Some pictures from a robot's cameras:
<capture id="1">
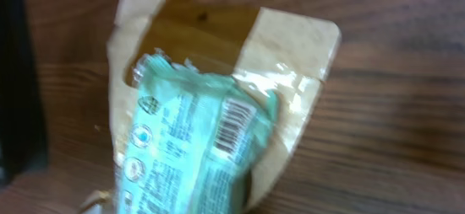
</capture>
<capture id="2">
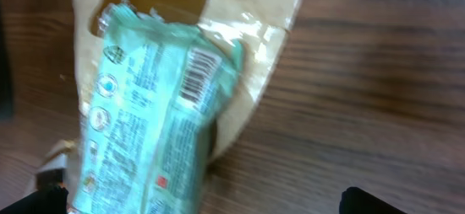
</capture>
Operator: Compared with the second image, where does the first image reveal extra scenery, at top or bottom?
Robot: top
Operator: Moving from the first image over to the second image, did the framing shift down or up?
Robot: down
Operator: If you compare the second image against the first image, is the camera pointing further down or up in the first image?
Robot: up
